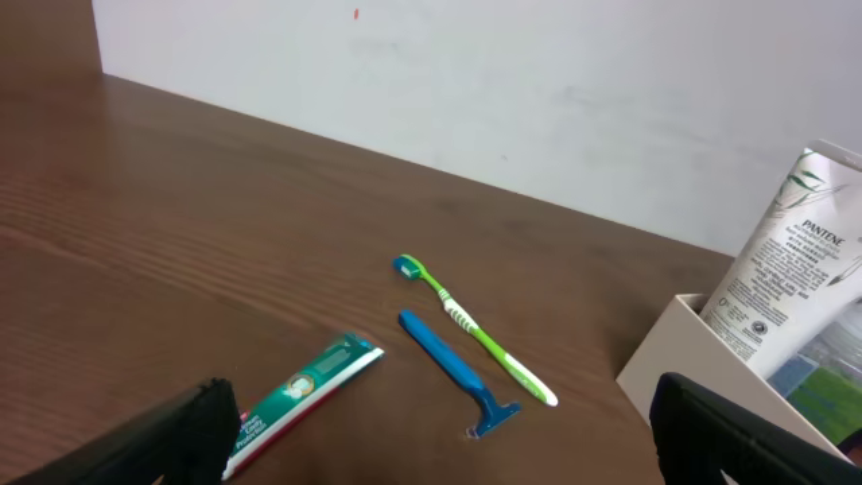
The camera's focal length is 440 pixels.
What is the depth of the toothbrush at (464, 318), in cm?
37.2
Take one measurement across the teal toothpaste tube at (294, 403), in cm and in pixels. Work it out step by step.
Actual span ≈ 2.1 cm
Endpoints: (280, 386), (303, 415)
Span in pixels = √((303 − 280)² + (415 − 386)²) = 37 px
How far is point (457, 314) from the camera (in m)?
0.364
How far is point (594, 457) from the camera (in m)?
0.289
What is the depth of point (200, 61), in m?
0.590
